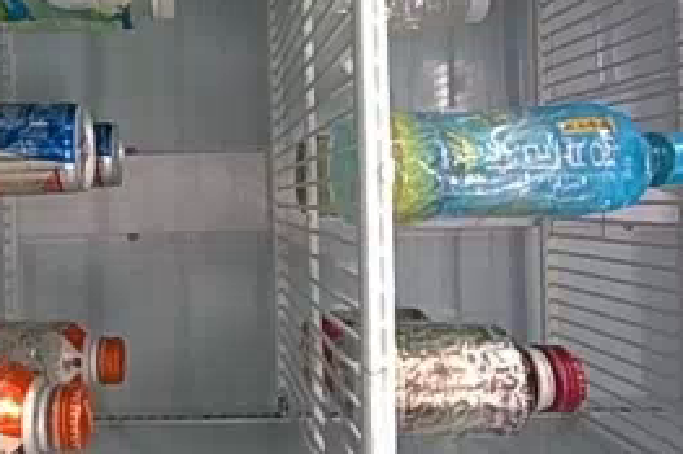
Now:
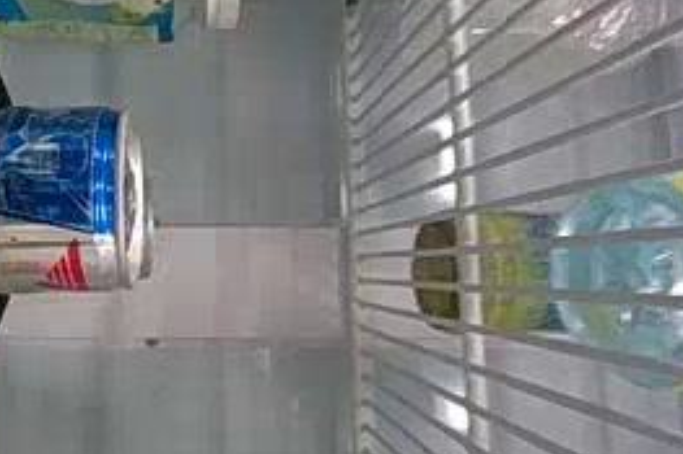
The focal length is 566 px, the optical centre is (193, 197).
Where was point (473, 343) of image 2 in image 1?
[312, 216]
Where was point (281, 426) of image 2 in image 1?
[225, 291]
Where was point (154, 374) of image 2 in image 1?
[136, 258]
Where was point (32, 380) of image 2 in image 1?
[51, 264]
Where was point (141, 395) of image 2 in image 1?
[127, 273]
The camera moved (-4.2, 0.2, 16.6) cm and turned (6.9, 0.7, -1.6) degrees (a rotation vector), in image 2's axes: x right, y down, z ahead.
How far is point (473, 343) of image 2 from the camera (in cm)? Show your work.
In image 1: (312, 216)
Lens distortion: small
With the camera's turn undone = (312, 216) rotated by (-6.9, -0.7, 1.6) degrees = (305, 288)
Shift in x = 305 - 473 = -168 px
Pixels from centre = 305 - 193 = 112 px
Depth = (focal length * move right - pixels from centre * move ahead) / shift = (566 * (-4.2) - 112 * 16.6) / (-168) = (-2377.2 - 1859.2) / (-168) = -4236.4 / (-168) = 25.2 cm
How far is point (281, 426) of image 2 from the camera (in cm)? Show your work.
In image 1: (225, 291)
Lens distortion: small
With the camera's turn undone = (225, 291) rotated by (-6.9, -0.7, 1.6) degrees = (215, 364)
Shift in x = 215 - 281 = -66 px
Pixels from centre = 215 - 193 = 22 px
Depth = (focal length * move right - pixels from centre * move ahead) / shift = (566 * (-4.2) - 22 * 16.6) / (-66) = (-2377.2 - 365.2) / (-66) = -2742.4 / (-66) = 41.6 cm
